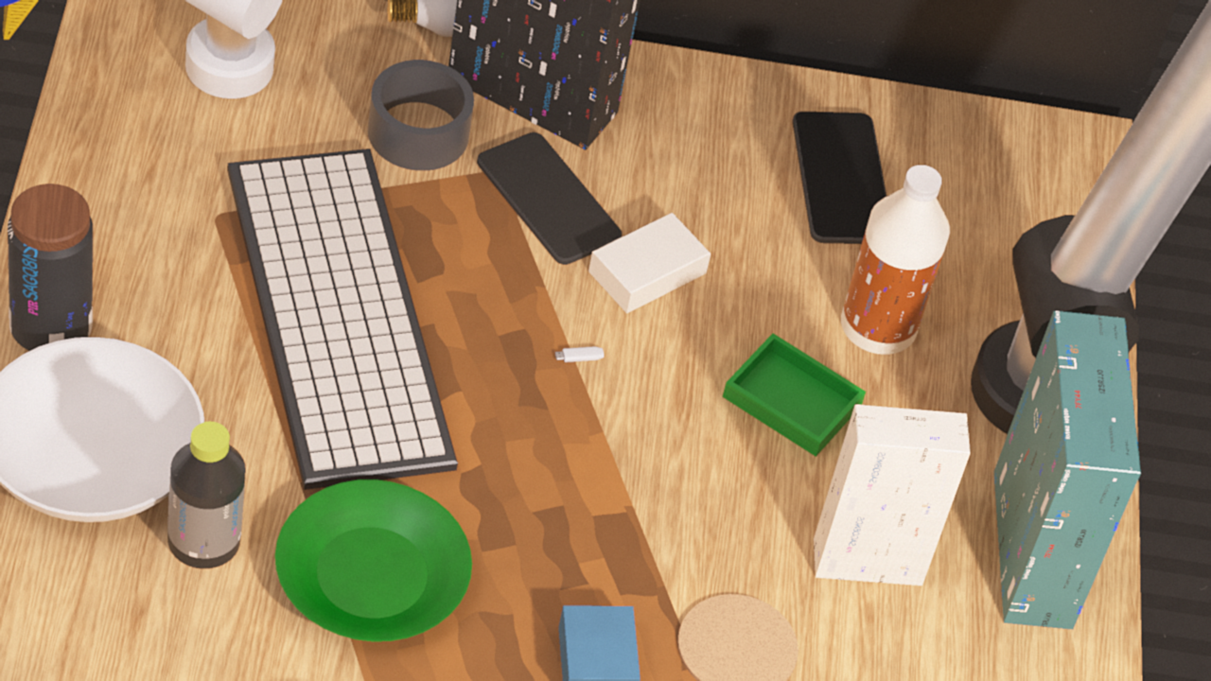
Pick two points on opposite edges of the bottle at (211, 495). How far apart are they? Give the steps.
True size ~ 5.8 cm
Opposite edges: (169, 493), (243, 497)
Apparent size = sqrt((243 - 169)**2 + (497 - 493)**2) = 74 px
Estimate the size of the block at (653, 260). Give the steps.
True size ~ 9.6 cm
Opposite edges: (601, 286), (696, 239)
Apparent size = sqrt((696 - 601)**2 + (286 - 239)**2) = 106 px
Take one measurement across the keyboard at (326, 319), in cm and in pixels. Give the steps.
True size ~ 13.1 cm
Opposite edges: (267, 334), (412, 299)
Apparent size = sqrt((412 - 267)**2 + (334 - 299)**2) = 149 px
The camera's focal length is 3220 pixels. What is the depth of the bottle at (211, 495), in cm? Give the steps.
Distance = focal length * true size / apparent size = 3220 * 5.8 / 74 = 252.4 cm
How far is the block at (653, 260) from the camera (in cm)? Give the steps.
Distance = focal length * true size / apparent size = 3220 * 9.6 / 106 = 291.6 cm
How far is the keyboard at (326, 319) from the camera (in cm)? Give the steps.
Distance = focal length * true size / apparent size = 3220 * 13.1 / 149 = 283.1 cm
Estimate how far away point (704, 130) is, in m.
2.988
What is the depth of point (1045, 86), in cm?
309.4
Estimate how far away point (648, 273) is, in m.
2.829
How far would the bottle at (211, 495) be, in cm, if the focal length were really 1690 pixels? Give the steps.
Distance = focal length * true size / apparent size = 1690 * 5.8 / 74 = 132.5 cm
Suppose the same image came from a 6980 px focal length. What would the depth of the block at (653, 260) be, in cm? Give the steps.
Distance = focal length * true size / apparent size = 6980 * 9.6 / 106 = 632.2 cm
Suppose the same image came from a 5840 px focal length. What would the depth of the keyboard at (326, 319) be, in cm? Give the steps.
Distance = focal length * true size / apparent size = 5840 * 13.1 / 149 = 513.4 cm
